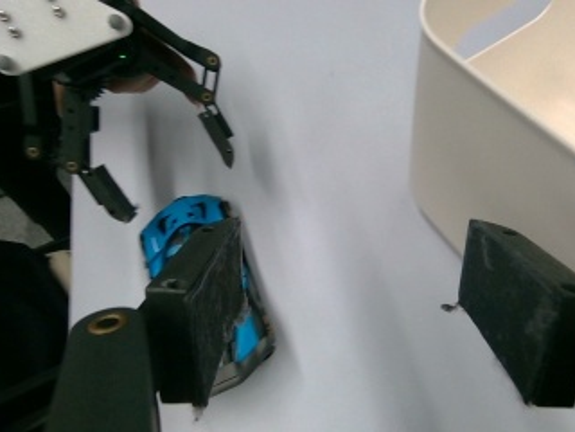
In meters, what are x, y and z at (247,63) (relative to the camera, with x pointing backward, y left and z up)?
(-0.403, 0.041, 0.155)

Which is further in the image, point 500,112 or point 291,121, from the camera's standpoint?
point 291,121

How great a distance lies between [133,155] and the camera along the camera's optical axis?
1.201 feet

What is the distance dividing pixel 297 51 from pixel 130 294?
278 mm

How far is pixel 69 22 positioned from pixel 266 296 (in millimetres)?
190

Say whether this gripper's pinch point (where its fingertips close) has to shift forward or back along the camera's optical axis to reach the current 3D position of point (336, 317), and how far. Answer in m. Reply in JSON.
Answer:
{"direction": "forward", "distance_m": 0.146}

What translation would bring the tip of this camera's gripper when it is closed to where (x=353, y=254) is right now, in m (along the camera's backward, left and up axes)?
(-0.166, -0.031, -0.021)

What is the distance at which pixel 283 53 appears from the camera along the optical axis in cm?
40.1

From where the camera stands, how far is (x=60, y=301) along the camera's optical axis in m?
0.395

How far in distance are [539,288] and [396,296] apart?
0.638 feet

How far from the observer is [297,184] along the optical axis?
1.037ft

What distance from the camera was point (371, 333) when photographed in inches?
9.75

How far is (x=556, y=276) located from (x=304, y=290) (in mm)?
210

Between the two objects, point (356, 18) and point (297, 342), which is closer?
point (297, 342)

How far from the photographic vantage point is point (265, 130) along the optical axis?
35.2 cm

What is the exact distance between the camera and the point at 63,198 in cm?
59.6

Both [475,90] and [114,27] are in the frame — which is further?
[114,27]

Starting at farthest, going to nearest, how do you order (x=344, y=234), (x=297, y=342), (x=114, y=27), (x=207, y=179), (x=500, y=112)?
1. (x=207, y=179)
2. (x=344, y=234)
3. (x=297, y=342)
4. (x=114, y=27)
5. (x=500, y=112)

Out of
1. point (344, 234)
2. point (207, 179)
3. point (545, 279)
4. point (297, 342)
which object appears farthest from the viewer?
point (207, 179)

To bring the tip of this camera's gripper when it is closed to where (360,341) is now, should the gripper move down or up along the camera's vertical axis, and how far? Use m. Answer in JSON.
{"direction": "down", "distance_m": 0.073}

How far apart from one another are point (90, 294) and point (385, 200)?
232 millimetres

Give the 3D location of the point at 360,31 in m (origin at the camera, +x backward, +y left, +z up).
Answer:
(-0.398, -0.075, 0.190)

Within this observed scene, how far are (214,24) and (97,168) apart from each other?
27.0cm

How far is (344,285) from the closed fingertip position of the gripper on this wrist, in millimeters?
163

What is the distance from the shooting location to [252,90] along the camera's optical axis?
38.1 cm

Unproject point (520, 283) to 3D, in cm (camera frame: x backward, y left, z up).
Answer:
(-7.4, -4.6, -1.3)

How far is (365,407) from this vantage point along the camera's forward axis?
227mm
